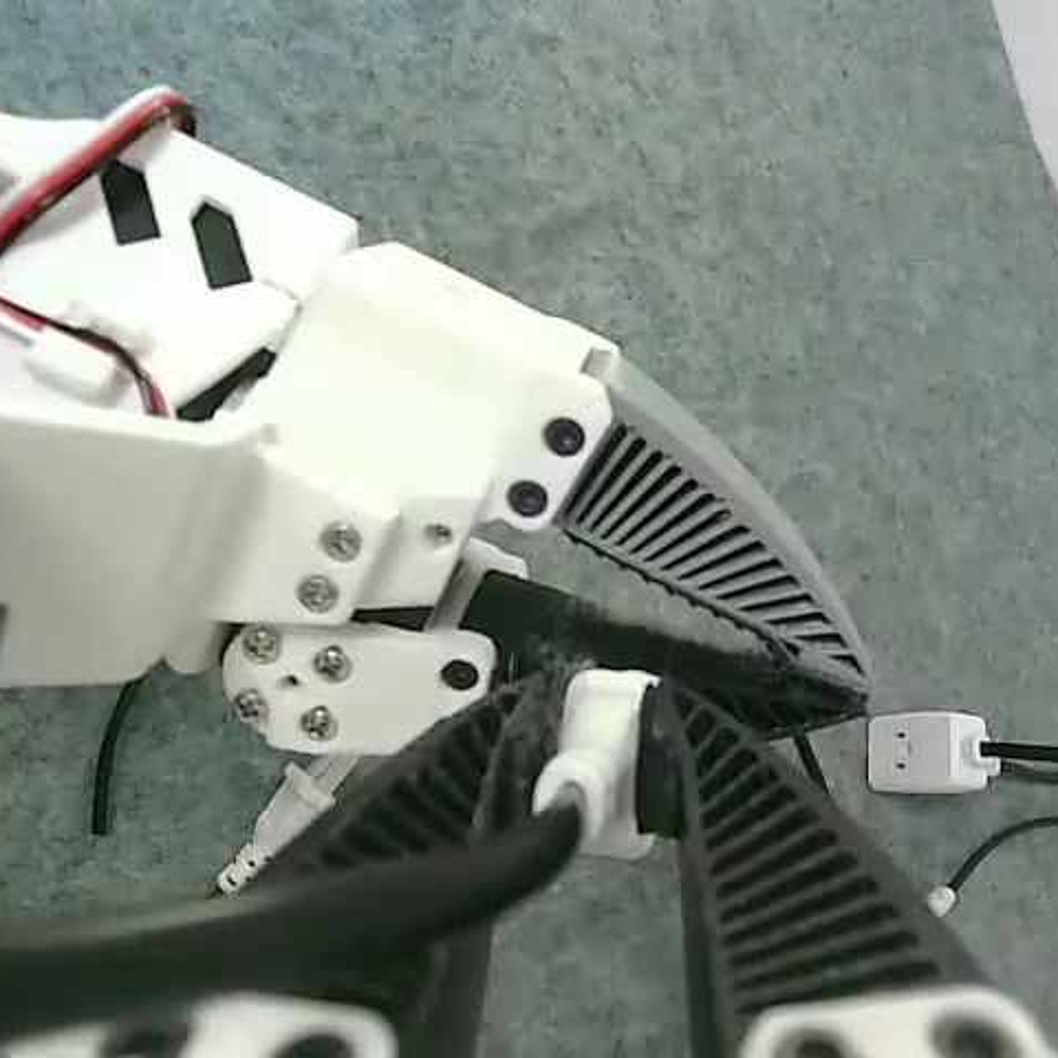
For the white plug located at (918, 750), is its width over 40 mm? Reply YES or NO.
NO
